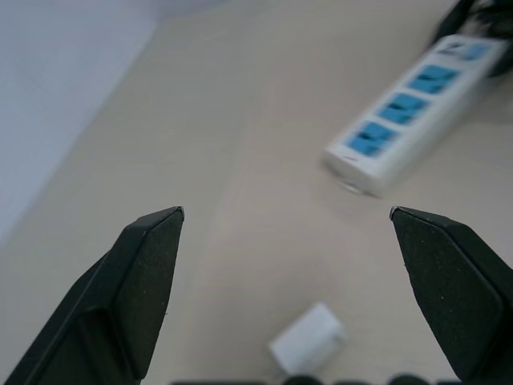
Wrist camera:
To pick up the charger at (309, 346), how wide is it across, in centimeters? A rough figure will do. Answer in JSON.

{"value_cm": 3}

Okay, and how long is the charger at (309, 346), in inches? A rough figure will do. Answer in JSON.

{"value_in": 2}

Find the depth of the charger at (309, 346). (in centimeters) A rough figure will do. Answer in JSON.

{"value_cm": 21}

